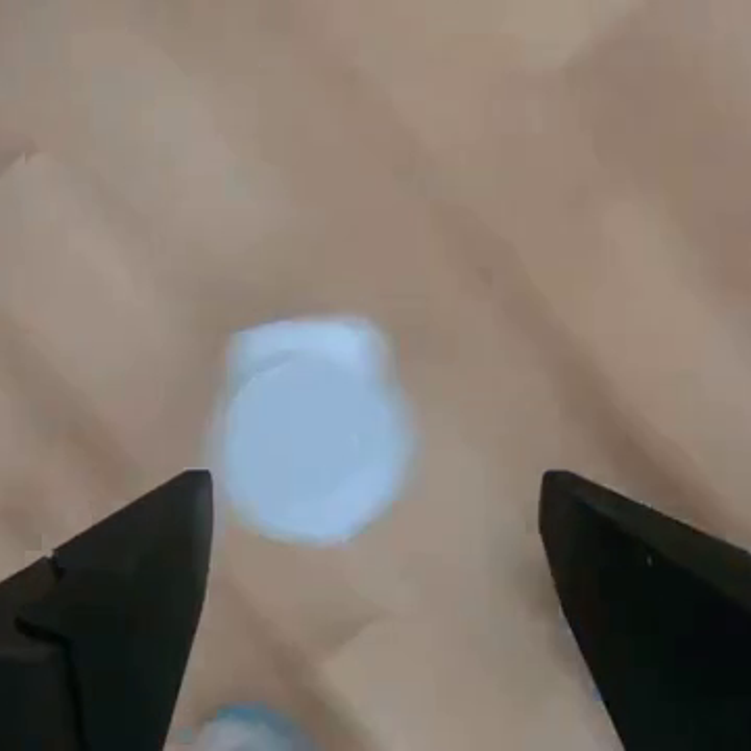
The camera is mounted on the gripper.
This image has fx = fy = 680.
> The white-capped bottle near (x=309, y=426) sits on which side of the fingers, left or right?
left
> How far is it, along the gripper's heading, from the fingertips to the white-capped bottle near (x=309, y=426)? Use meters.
0.031
